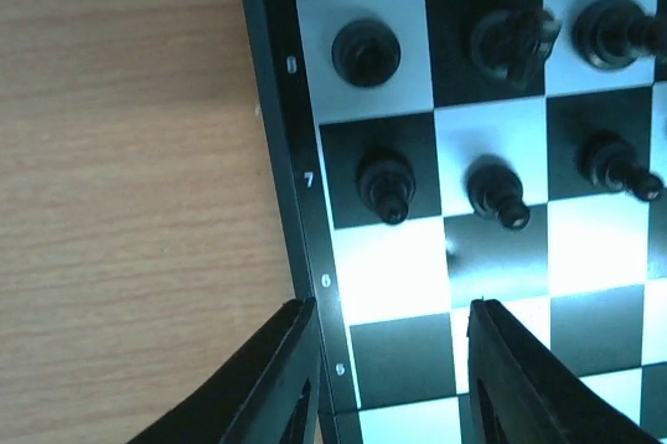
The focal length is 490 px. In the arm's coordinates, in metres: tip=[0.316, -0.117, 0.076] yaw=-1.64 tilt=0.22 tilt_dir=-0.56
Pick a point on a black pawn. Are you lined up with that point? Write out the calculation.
Black pawn: pixel (494, 189)
Where the gripper would land: (378, 234)
Gap right in the image ≈ 0.031 m
Gap up in the image ≈ 0.016 m
Image right, in the arm's axes = (cos(yaw), sin(yaw)) = (cos(-1.64), sin(-1.64)) = (-0.069, -0.998)
Image up, in the arm's axes = (-sin(yaw), cos(yaw)) = (0.998, -0.069)
Move = gap right × image right + gap up × image up = 0.031 × (-0.069, -0.998) + 0.016 × (0.998, -0.069) = (0.014, -0.032) m
Target = tip + move = (0.316, -0.117) + (0.014, -0.032) = (0.330, -0.149) m
Length of the move = √(0.014² + (-0.032)²) = 0.035 m
Lined up (within 0.02 m)? 0.035 ≥ 0.02, so no
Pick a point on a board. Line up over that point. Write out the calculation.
Board: pixel (662, 298)
Where the gripper would land: (378, 234)
Gap right in the image ≈ 0.092 m
Gap up in the image ≈ -0.026 m
Image right, in the arm's axes = (cos(yaw), sin(yaw)) = (cos(-1.64), sin(-1.64)) = (-0.069, -0.998)
Image up, in the arm's axes = (-sin(yaw), cos(yaw)) = (0.998, -0.069)
Move = gap right × image right + gap up × image up = 0.092 × (-0.069, -0.998) + (-0.026) × (0.998, -0.069) = (-0.032, -0.090) m
Target = tip + move = (0.316, -0.117) + (-0.032, -0.090) = (0.284, -0.207) m
Length of the move = √((-0.032)² + (-0.090)²) = 0.096 m
Lined up before the move (within 0.02 m)? 0.096 ≥ 0.02, so no
